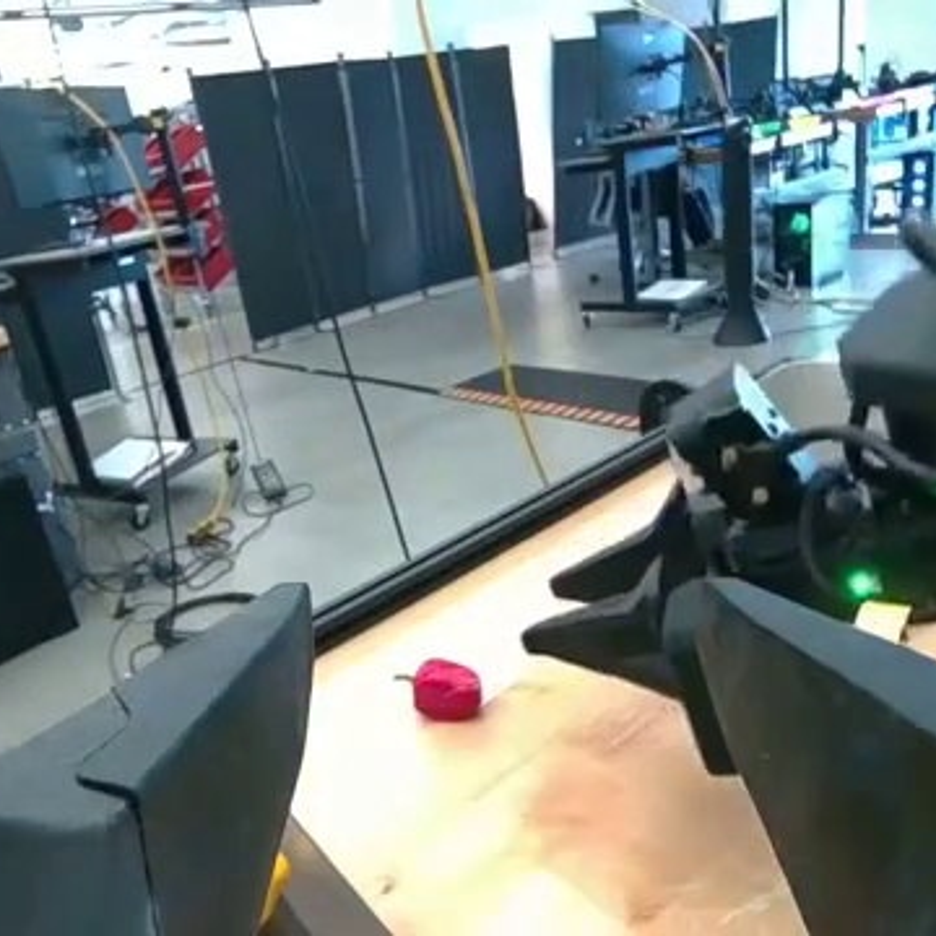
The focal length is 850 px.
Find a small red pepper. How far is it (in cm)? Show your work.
Pixel: (448, 698)
Endpoints: (414, 691), (479, 691)
Apparent span = 479 - 414 = 65 px
True span: about 3.5 cm
Distance = focal length * true span / apparent span = 850 * 3.5 / 65 = 45.8 cm
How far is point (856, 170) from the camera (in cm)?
472.4
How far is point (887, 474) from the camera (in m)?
0.30
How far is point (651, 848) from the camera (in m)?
0.34
